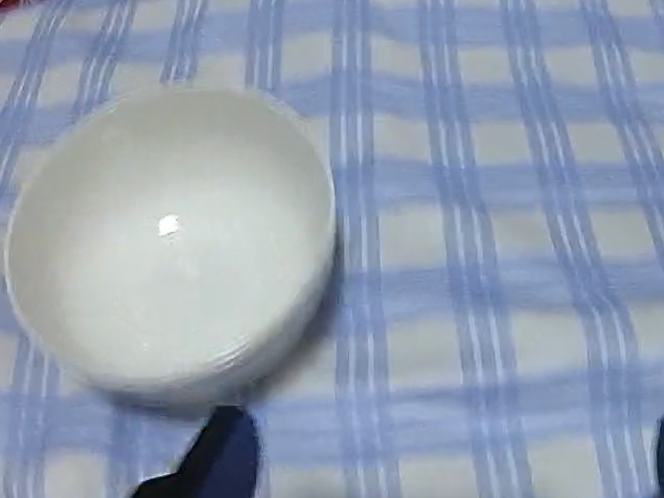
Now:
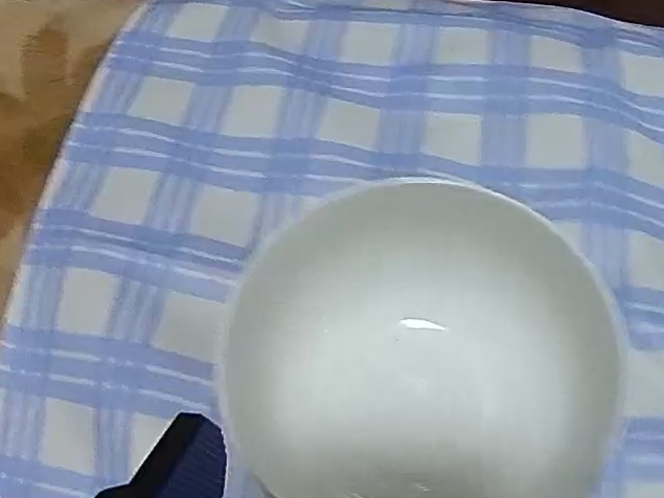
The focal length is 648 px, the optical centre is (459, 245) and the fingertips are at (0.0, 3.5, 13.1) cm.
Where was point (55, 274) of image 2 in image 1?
out of view
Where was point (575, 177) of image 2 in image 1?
[324, 81]
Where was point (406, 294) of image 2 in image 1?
[168, 190]
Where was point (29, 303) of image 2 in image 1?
out of view
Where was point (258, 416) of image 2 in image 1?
[44, 306]
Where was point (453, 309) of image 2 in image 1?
[209, 196]
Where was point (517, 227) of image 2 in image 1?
[243, 110]
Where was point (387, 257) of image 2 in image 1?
[143, 159]
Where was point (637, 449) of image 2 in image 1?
[393, 297]
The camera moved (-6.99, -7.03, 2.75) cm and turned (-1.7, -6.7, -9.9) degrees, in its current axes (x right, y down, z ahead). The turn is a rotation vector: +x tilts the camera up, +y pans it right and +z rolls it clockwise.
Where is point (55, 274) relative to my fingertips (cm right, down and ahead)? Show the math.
Same point in image 1: out of view, so can't triangulate
Depth ~ 24.6 cm
Right of the camera ~ -17.9 cm
Down from the camera ~ 1.3 cm
Offset = (right, down, depth) - fingertips = (-17.9, 1.3, 24.6) - (0.0, 3.5, 13.1) = (-17.9, -2.2, 11.5) cm
Would the fingertips close on that exact spot? no
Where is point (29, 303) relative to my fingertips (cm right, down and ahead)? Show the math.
Same point in image 1: out of view, so can't triangulate
Depth ~ 24.0 cm
Right of the camera ~ -19.1 cm
Down from the camera ~ 2.6 cm
Offset = (right, down, depth) - fingertips = (-19.1, 2.6, 24.0) - (0.0, 3.5, 13.1) = (-19.1, -0.9, 10.9) cm
Would the fingertips close on that exact spot? no
